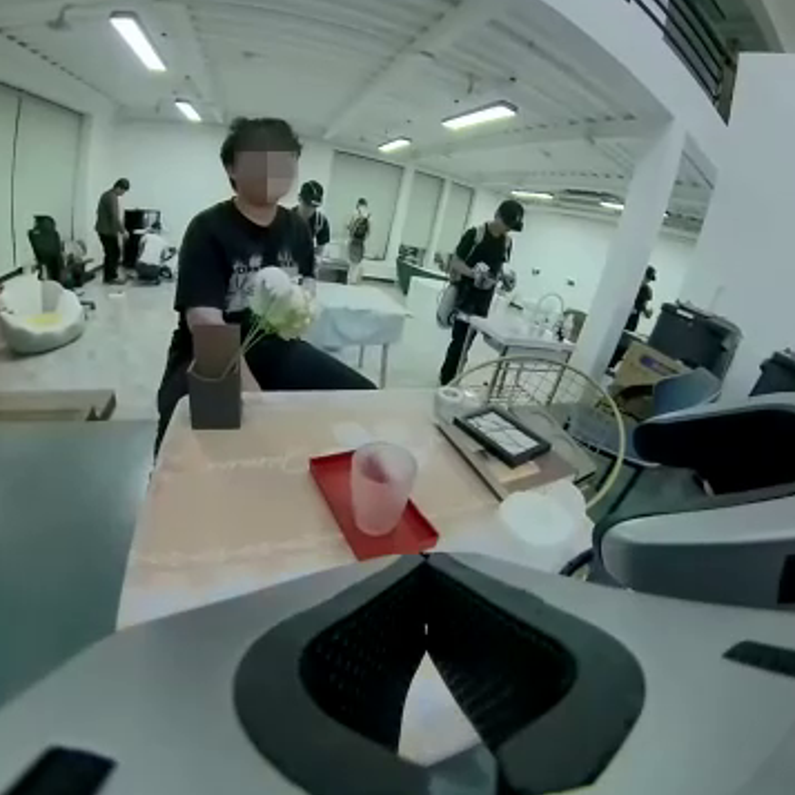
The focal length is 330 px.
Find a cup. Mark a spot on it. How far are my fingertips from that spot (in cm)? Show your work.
Where the fingertips would meet: pixel (445, 547), depth ~ 11.0 cm
Cup: pixel (381, 470), depth ~ 38.7 cm
Ahead = object depth - fingertip depth = 38.7 - 11.0 = 27.7 cm
Right of the fingertips ~ -5.6 cm
Down from the fingertips ~ 3.8 cm
Distance = sqrt(ahead**2 + right**2 + down**2) = sqrt(27.7**2 + (-5.6)**2 + 3.8**2) = 28.5 cm
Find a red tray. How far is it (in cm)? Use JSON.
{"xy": [410, 535], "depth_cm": 39.9}
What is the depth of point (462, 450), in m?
0.58
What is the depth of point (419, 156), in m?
4.89
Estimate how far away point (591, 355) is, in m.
2.44
